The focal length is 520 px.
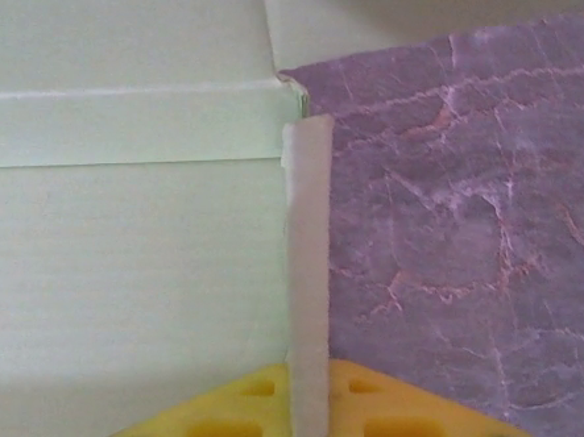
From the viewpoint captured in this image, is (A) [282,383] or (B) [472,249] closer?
(A) [282,383]

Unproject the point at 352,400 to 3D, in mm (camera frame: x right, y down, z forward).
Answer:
(9, 26, 76)

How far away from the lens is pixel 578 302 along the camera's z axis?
5.51 inches

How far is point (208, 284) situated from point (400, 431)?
2.18 inches

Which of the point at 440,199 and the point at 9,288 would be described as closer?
the point at 9,288

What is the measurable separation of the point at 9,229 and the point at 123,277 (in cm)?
2.7

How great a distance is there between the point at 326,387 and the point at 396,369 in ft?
0.232

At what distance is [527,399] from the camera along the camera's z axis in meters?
0.135

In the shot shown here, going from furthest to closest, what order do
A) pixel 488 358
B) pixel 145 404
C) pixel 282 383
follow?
pixel 488 358, pixel 145 404, pixel 282 383

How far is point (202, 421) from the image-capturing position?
0.240ft

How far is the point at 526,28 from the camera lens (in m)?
0.154

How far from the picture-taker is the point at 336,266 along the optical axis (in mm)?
138

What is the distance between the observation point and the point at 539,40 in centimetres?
15.4

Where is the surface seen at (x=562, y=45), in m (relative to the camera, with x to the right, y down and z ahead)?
(0.084, -0.054, 0.154)

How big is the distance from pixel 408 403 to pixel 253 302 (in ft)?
0.159

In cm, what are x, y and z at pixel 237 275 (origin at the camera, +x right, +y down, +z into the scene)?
(-1.2, 1.3, 11.5)

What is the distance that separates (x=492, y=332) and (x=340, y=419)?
81 millimetres

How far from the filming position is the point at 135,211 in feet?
0.382

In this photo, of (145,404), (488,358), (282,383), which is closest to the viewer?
(282,383)

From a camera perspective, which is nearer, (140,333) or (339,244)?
(140,333)

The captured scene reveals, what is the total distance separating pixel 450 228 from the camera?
14.2cm

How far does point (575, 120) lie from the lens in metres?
0.150

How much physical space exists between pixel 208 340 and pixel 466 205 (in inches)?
3.10
